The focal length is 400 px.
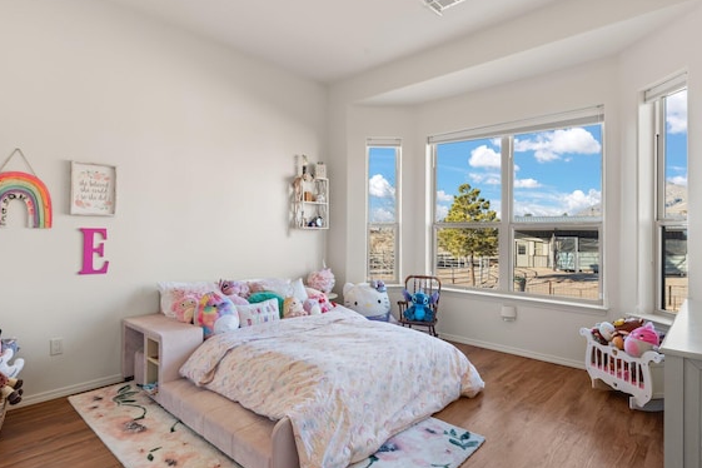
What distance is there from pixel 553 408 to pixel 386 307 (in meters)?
1.88

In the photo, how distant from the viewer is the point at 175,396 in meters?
2.58

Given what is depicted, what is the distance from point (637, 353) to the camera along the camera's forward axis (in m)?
2.82

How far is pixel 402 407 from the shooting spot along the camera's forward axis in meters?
2.48

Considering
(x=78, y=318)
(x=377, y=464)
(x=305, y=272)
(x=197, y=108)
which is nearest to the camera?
(x=377, y=464)

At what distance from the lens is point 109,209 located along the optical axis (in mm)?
3117

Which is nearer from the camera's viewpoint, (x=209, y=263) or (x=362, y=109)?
(x=209, y=263)

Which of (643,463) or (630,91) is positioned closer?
(643,463)

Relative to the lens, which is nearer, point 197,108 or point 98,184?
point 98,184

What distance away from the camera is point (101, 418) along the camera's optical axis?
2.56 metres

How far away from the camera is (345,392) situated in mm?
2162

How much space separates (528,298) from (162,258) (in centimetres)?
348

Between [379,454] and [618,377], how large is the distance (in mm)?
1915

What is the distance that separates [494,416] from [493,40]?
3.04m

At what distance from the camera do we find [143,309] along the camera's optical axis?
3.34 meters

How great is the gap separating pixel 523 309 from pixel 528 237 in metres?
0.75

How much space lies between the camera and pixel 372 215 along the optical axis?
16.1ft

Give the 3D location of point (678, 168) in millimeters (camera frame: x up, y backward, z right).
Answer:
(512, -3184, 2550)

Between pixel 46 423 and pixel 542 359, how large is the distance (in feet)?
13.1

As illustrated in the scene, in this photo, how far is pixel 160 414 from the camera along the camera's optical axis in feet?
8.61

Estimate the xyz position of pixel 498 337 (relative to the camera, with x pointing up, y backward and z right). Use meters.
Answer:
(-1.07, -4.24, 1.53)

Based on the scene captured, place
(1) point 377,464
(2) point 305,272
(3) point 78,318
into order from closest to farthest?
(1) point 377,464, (3) point 78,318, (2) point 305,272

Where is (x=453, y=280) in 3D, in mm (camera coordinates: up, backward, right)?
(-541, -4694, 1181)
